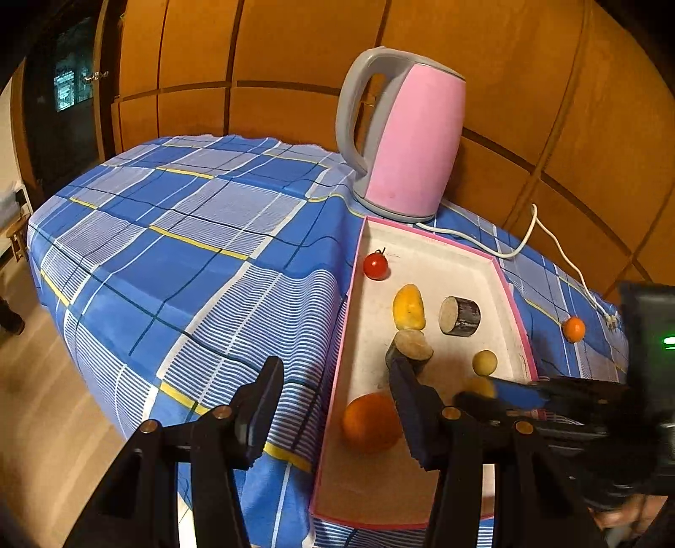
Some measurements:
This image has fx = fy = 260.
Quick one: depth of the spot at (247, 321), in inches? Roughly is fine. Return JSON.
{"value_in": 8}
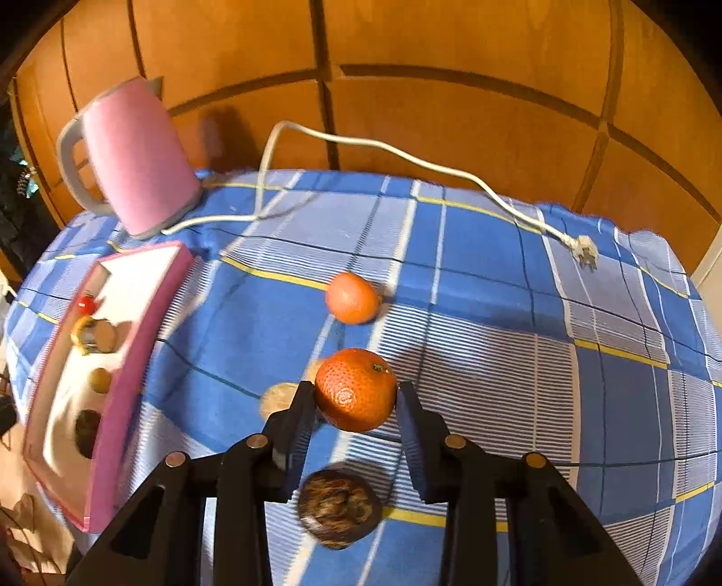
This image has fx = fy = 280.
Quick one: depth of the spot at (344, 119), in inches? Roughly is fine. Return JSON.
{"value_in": 12}
